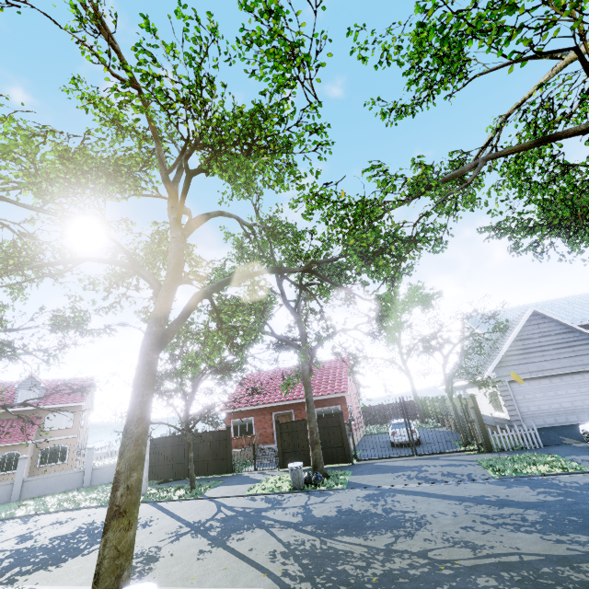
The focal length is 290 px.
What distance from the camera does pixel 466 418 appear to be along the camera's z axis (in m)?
17.1

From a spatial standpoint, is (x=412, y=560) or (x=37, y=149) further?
(x=37, y=149)

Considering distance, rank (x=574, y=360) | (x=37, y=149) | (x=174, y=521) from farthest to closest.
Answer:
(x=574, y=360) → (x=174, y=521) → (x=37, y=149)

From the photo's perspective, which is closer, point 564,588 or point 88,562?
point 564,588

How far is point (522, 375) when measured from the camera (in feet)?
52.7

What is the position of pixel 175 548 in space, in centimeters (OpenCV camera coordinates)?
(-326, 696, 805)

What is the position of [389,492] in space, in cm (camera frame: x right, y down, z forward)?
(337, 702, 1042)

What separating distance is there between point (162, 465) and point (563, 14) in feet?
79.0

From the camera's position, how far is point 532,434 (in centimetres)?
1375

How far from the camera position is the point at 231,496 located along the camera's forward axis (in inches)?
505

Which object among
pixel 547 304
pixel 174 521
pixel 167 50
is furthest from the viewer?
pixel 547 304

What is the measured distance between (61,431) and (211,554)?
29822 mm

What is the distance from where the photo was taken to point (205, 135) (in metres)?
8.00

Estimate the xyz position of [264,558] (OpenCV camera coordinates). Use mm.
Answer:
(-696, 6138, 6855)

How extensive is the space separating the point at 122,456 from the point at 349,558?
5.23 m

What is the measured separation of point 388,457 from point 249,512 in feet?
26.5

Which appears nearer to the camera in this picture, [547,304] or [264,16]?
[264,16]

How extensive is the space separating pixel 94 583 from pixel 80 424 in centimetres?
3167

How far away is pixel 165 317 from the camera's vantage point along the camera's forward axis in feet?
23.7

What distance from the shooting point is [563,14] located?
14.9 ft

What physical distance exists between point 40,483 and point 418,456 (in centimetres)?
2364

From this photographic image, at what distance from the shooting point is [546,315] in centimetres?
1644

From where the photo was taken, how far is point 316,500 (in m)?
10.7
